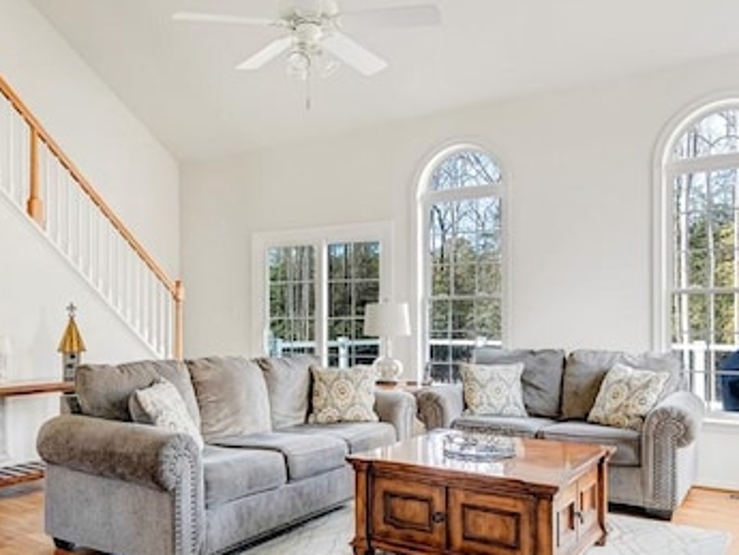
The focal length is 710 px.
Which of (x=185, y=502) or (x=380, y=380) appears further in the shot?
(x=380, y=380)

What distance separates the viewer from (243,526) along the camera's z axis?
3.36 meters

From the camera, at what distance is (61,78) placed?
690cm

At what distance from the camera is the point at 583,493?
3456mm

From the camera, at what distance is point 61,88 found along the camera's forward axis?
689 cm

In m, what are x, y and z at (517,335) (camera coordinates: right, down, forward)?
(1.19, 0.48, 5.81)

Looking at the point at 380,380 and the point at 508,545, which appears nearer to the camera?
the point at 508,545

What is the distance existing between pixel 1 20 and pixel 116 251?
2.33 metres

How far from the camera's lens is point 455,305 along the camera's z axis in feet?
20.5

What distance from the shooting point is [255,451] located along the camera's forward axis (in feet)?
11.9

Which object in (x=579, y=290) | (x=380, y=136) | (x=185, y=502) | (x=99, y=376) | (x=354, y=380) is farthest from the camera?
(x=380, y=136)

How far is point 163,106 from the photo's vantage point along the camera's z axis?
7.25 m

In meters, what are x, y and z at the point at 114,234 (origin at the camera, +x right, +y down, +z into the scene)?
(-2.49, -0.41, 6.77)

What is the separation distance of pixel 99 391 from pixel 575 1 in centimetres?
396

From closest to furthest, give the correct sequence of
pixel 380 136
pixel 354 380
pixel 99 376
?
pixel 99 376 < pixel 354 380 < pixel 380 136

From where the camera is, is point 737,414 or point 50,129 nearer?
point 737,414

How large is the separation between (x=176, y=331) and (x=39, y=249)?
6.46 feet

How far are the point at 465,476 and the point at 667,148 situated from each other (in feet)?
11.1

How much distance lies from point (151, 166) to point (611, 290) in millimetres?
4984

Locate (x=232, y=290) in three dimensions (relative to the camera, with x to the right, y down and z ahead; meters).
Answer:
(-1.49, 0.15, 7.56)

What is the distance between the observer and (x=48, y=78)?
267 inches

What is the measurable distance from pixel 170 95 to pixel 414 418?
4.21m

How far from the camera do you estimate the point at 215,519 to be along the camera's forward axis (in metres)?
3.20
